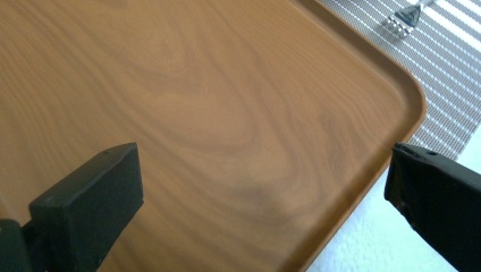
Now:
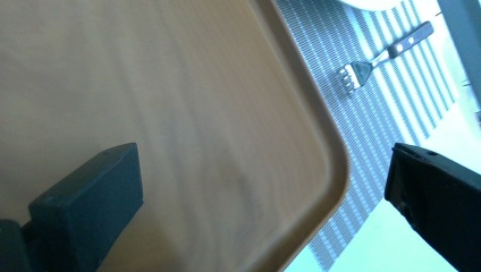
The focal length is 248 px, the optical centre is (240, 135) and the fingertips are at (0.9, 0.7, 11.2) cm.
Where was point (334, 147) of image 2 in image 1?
[400, 79]
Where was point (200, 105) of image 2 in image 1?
[273, 74]
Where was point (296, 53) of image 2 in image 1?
[337, 20]
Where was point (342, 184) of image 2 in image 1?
[418, 106]
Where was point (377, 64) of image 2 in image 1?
[425, 4]
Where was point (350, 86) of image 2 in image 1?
[402, 30]
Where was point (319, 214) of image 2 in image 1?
[401, 133]
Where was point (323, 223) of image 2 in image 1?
[408, 138]
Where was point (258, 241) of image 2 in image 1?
[350, 163]
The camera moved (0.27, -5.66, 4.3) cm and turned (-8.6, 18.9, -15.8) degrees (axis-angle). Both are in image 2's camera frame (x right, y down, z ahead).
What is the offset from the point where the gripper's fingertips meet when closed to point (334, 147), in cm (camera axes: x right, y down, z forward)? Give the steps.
Match in image 1: (400, 79)
Lens distortion: small
Without the rotation = (400, 79) rotated by (8.6, -18.9, 15.8) degrees = (318, 81)
Shift in y = 81 - 147 = -66 px
Pixels from centre = 81 - 135 = -54 px
Depth = (focal length * move down - pixels from centre * move ahead) / shift = (248 * (-5.66) - (-54) * 4.3) / (-66) = (-1403.68 - (-232.2)) / (-66) = -1171.48 / (-66) = 17.7 cm
Right of the camera = (x - centre x) * depth / focal length = (334 - 240) * 17.7 / 248 = 6.7 cm
Down from the camera = (y - centre y) * depth / focal length = (147 - 135) * 17.7 / 248 = 0.9 cm
Offset = (right, down, depth) - fingertips = (6.7, 0.9, 17.7) - (0.9, 0.7, 11.2) = (5.8, 0.2, 6.5) cm
If I closed now, would that point be between the fingertips? no
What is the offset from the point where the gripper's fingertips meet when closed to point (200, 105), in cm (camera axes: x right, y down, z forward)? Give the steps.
Match in image 1: (273, 74)
Lens distortion: small
Without the rotation = (273, 74) rotated by (8.6, -18.9, 15.8) degrees = (213, 33)
Shift in y = 33 - 105 = -72 px
Pixels from centre = 33 - 135 = -102 px
Depth = (focal length * move down - pixels from centre * move ahead) / shift = (248 * (-5.66) - (-102) * 4.3) / (-72) = (-1403.68 - (-438.6)) / (-72) = -965.08 / (-72) = 13.4 cm
Right of the camera = (x - centre x) * depth / focal length = (200 - 240) * 13.4 / 248 = -2.2 cm
Down from the camera = (y - centre y) * depth / focal length = (105 - 135) * 13.4 / 248 = -1.6 cm
Offset = (right, down, depth) - fingertips = (-2.2, -1.6, 13.4) - (0.9, 0.7, 11.2) = (-3.1, -2.3, 2.2) cm
If I closed now, would that point be between the fingertips? no
